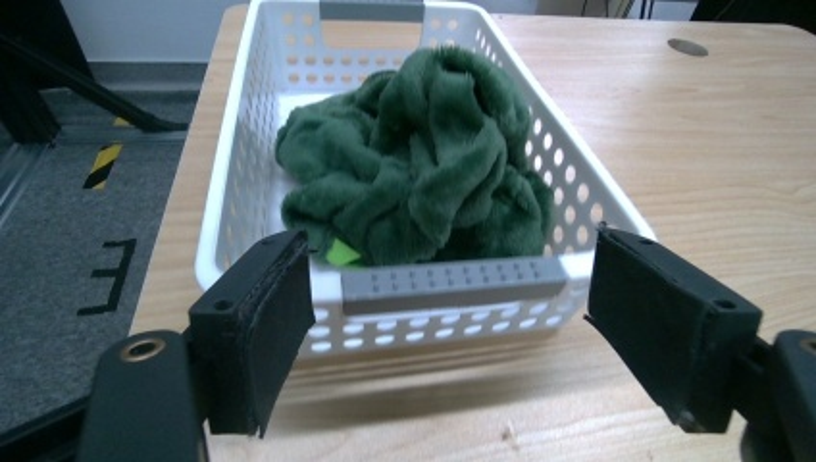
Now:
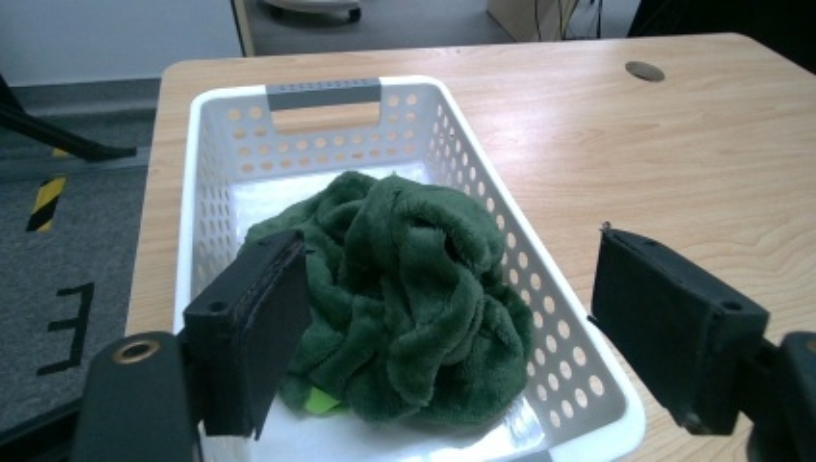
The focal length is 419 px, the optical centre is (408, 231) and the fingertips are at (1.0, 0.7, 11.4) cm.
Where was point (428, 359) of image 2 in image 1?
[449, 189]
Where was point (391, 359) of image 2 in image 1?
[413, 193]
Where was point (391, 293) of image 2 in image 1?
[419, 147]
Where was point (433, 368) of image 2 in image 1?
[454, 200]
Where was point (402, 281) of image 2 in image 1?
[430, 126]
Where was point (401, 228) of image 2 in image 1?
[433, 68]
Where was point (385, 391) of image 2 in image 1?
[405, 234]
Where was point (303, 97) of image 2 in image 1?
[351, 9]
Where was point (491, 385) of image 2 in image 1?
[507, 246]
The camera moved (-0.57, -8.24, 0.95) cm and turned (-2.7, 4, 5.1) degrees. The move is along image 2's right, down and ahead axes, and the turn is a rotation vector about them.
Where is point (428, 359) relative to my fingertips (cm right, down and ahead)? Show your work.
In image 1: (449, 189)
Lens distortion: small
With the camera's turn undone = (449, 189) rotated by (2.7, -4, -5.1) degrees = (415, 167)
Shift in y = 167 - 359 = -192 px
Pixels from centre = 167 - 231 = -64 px
Depth = (focal length × move down - pixels from centre × move ahead) / shift = (419 × (-8.24) - (-64) × 0.95) / (-192) = (-3452.56 - (-60.8)) / (-192) = -3391.76 / (-192) = 17.7 cm
Right of the camera = (x - centre x) × depth / focal length = (428 - 408) × 17.7 / 419 = 0.8 cm
Down from the camera = (y - centre y) × depth / focal length = (359 - 231) × 17.7 / 419 = 5.4 cm
Offset = (right, down, depth) - fingertips = (0.8, 5.4, 17.7) - (1.0, 0.7, 11.4) = (-0.2, 4.7, 6.3) cm
Between the fingers? no
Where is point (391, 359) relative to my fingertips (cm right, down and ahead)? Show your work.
In image 1: (413, 193)
Lens distortion: small
With the camera's turn undone = (413, 193) rotated by (2.7, -4, -5.1) degrees = (379, 174)
Shift in y = 174 - 359 = -185 px
Pixels from centre = 174 - 231 = -57 px
Depth = (focal length × move down - pixels from centre × move ahead) / shift = (419 × (-8.24) - (-57) × 0.95) / (-185) = (-3452.56 - (-54.15)) / (-185) = -3398.41 / (-185) = 18.4 cm
Right of the camera = (x - centre x) × depth / focal length = (391 - 408) × 18.4 / 419 = -0.7 cm
Down from the camera = (y - centre y) × depth / focal length = (359 - 231) × 18.4 / 419 = 5.6 cm
Offset = (right, down, depth) - fingertips = (-0.7, 5.6, 18.4) - (1.0, 0.7, 11.4) = (-1.7, 4.9, 7.0) cm
Between the fingers? no
